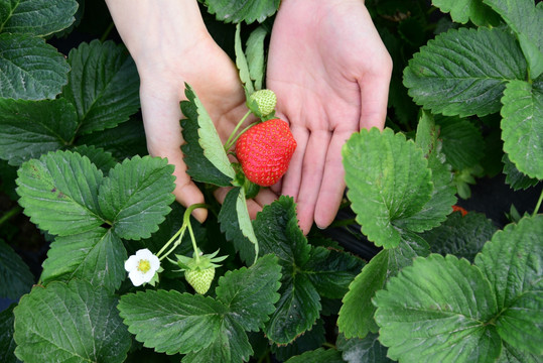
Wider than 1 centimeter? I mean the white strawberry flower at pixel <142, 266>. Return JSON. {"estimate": true}
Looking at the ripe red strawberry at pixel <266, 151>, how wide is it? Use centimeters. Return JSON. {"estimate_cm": 3.9}
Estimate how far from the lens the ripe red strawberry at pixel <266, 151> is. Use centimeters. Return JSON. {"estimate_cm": 53.9}
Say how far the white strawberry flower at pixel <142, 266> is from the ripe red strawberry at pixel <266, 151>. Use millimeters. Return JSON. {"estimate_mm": 115}
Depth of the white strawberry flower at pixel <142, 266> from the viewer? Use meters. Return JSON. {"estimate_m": 0.510}
